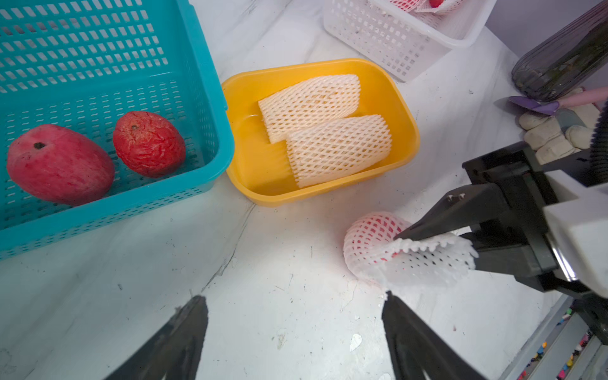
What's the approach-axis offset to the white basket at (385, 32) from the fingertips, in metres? About 0.344 meters
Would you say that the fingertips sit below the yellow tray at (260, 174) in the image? Yes
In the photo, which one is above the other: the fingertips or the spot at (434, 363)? The fingertips
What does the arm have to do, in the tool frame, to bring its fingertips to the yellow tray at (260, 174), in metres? 0.052 meters left, 0.030 meters down and 0.205 meters forward
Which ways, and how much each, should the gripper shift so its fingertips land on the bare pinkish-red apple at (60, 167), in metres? 0.225 meters left, 0.013 meters up and 0.126 meters forward
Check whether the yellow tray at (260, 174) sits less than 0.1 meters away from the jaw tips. No
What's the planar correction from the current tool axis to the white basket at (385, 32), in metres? 0.137 meters right and 0.141 meters up
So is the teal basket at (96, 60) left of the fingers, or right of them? Left
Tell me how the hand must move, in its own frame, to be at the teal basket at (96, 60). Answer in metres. 0.267 meters left, 0.102 meters up and 0.260 meters forward
